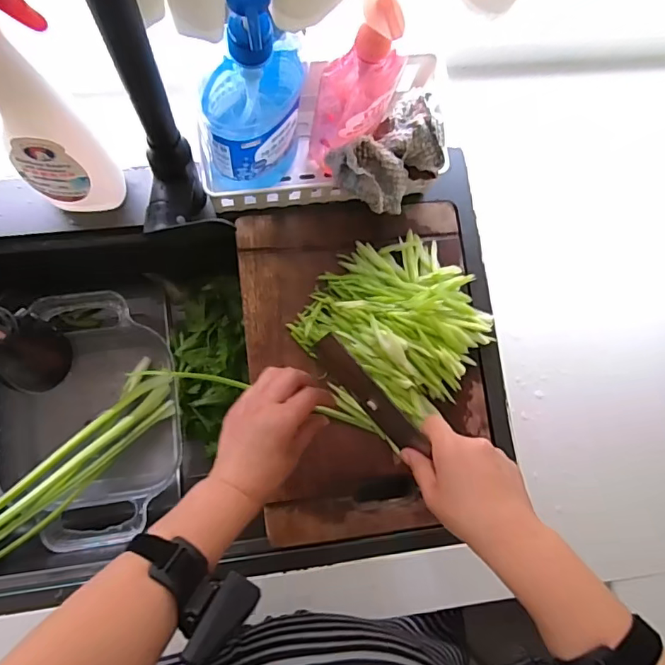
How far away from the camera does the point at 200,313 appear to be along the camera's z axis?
2.314 ft

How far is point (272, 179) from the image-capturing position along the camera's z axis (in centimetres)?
57.8

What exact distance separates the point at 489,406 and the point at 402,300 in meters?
0.16

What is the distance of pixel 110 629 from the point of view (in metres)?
0.32

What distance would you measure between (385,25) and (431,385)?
345 mm

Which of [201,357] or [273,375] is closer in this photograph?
[273,375]

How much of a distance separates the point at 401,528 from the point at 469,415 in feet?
0.48

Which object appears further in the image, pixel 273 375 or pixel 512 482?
pixel 273 375

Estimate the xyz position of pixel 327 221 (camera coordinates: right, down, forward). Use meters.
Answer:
(-0.006, -0.131, 0.594)

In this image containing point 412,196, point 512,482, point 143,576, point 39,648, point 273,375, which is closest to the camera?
point 39,648

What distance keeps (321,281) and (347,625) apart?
339 millimetres

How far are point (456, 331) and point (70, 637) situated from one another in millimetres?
439

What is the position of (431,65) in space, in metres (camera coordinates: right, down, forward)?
(0.108, -0.292, 0.560)

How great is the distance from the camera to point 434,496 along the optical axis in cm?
43.3

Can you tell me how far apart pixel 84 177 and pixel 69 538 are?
427 mm

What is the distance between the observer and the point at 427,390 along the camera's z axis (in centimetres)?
57.3

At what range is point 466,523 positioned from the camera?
1.357 ft

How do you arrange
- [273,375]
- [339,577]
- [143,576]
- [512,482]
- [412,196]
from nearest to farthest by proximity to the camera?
[143,576]
[512,482]
[273,375]
[339,577]
[412,196]

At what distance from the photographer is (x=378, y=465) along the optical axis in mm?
558

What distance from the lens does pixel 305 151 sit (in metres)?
0.59

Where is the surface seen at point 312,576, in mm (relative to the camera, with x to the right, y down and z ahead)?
(-22, 261, 540)

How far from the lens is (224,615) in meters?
0.38

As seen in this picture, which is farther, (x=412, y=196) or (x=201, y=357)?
(x=201, y=357)
